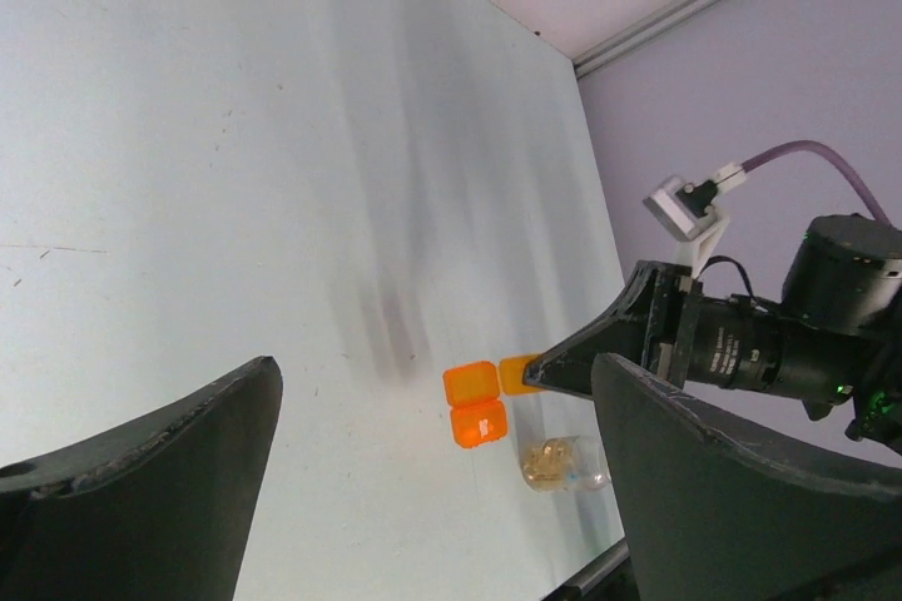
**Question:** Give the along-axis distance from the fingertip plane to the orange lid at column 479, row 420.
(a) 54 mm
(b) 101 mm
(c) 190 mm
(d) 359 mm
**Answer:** (b)

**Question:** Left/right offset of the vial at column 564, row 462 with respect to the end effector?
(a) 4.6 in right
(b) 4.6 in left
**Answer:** (a)

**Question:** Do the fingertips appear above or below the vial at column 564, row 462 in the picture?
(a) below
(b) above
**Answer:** (b)

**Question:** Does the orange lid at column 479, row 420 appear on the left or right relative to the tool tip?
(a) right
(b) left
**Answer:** (a)

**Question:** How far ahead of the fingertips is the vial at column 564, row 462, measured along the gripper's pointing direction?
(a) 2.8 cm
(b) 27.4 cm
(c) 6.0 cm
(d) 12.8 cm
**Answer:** (d)

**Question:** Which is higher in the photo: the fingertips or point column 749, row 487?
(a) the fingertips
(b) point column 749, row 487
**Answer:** (a)

